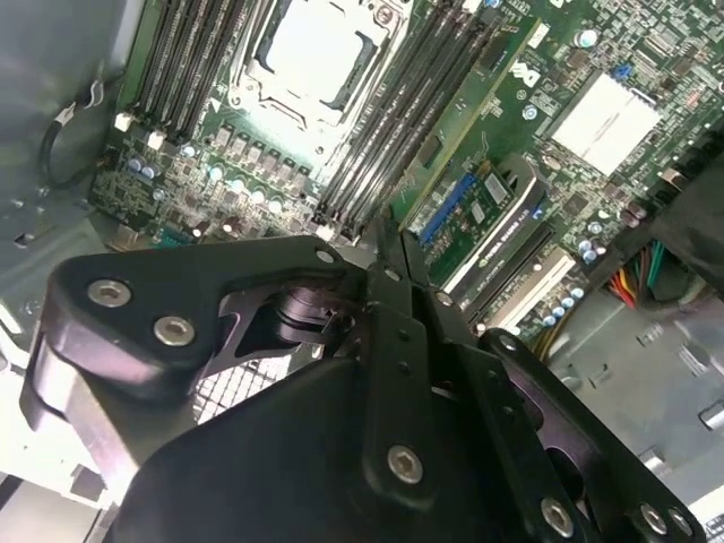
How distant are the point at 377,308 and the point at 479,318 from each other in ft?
0.77

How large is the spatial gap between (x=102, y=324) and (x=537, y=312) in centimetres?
30.3

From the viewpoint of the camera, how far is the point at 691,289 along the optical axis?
0.23m

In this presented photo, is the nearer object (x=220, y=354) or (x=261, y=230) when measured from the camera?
(x=220, y=354)

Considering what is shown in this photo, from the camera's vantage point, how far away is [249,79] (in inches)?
9.93

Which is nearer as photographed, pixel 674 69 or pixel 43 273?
pixel 43 273

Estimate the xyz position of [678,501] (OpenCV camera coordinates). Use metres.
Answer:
(0.064, 0.047, 0.090)

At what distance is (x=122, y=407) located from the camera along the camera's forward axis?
0.07 meters

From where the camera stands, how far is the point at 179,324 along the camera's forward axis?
0.246 ft

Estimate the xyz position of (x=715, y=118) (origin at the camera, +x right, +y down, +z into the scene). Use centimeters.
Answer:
(20.1, -8.5, 25.1)

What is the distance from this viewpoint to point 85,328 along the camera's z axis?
0.219 ft

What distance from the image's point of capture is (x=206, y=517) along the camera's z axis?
0.05m

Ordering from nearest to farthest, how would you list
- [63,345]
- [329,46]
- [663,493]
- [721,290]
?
1. [63,345]
2. [663,493]
3. [721,290]
4. [329,46]

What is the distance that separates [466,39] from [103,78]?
0.661ft

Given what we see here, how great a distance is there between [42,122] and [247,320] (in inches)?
7.40

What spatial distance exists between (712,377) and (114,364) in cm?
25.4

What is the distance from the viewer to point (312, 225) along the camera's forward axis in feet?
0.98

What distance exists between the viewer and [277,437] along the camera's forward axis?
0.222ft

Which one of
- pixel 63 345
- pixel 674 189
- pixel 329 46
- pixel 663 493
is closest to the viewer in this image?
pixel 63 345

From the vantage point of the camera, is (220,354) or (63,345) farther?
(220,354)

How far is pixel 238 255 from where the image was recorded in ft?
0.33

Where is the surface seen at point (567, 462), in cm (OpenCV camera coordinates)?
(4.7, 4.4, 10.1)
